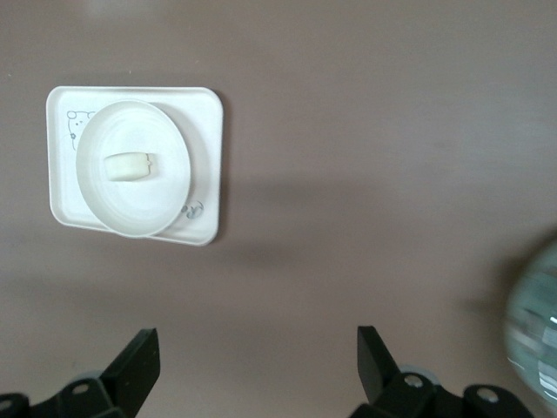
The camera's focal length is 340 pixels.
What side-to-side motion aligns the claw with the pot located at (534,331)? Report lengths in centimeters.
24.7 cm right

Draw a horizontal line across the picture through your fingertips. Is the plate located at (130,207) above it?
yes

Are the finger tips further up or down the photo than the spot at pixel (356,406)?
up

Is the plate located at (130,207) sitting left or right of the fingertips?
left

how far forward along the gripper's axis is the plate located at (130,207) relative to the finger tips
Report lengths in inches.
~14.4 in

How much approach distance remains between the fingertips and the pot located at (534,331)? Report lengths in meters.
~0.136 m

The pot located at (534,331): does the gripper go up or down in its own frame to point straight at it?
down

